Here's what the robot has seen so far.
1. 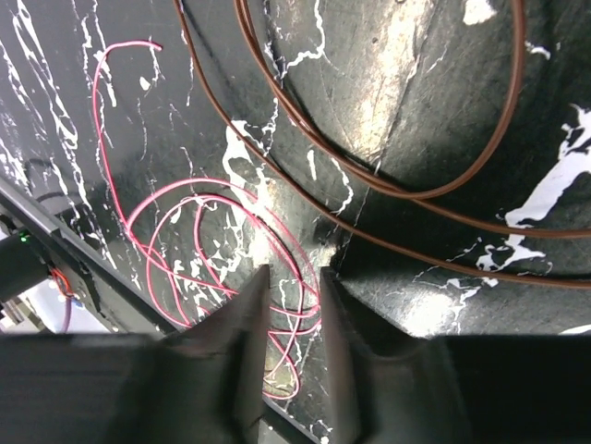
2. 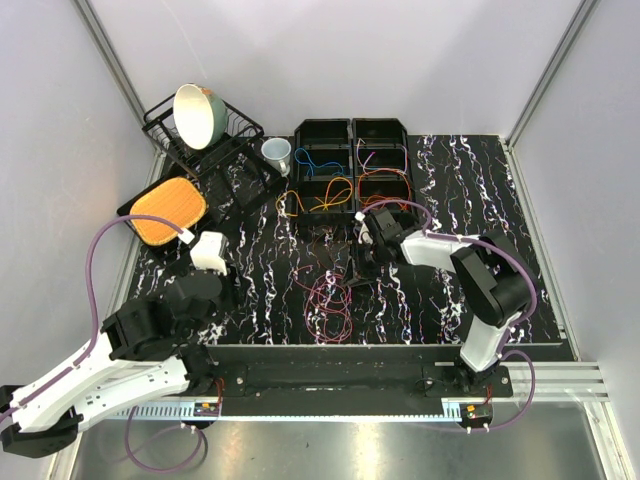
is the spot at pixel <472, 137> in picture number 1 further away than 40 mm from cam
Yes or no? yes
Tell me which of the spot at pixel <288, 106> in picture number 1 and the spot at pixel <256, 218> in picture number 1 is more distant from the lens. spot at pixel <256, 218> in picture number 1
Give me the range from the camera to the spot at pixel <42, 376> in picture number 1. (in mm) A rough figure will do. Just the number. 32
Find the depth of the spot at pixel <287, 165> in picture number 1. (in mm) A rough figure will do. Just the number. 133
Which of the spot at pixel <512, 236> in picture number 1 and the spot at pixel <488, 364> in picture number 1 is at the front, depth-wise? spot at pixel <488, 364> in picture number 1
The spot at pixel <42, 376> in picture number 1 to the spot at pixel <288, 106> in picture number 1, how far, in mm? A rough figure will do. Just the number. 102
